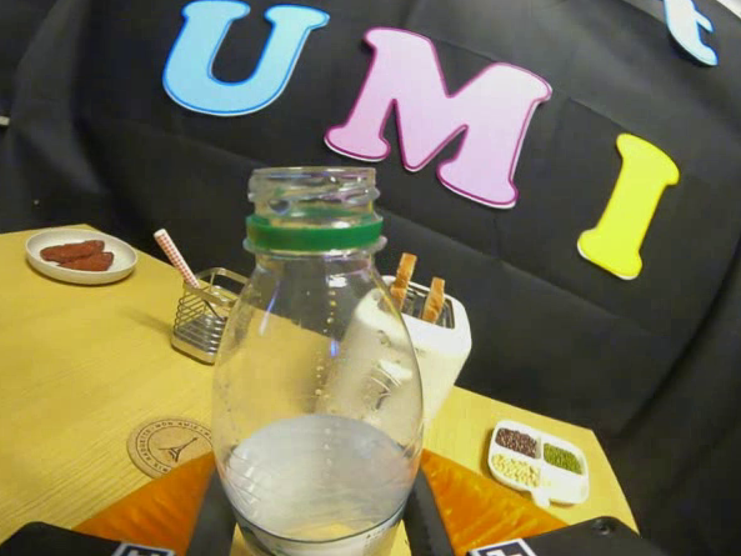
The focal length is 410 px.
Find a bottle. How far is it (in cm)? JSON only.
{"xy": [314, 385], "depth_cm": 9.0}
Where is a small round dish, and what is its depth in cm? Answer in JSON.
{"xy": [64, 235], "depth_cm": 68.0}
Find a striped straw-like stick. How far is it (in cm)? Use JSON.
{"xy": [191, 282], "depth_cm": 45.8}
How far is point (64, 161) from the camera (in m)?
0.87
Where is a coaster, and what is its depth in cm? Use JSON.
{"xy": [169, 441], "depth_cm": 33.3}
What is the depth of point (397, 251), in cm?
69.6
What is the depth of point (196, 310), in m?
0.47
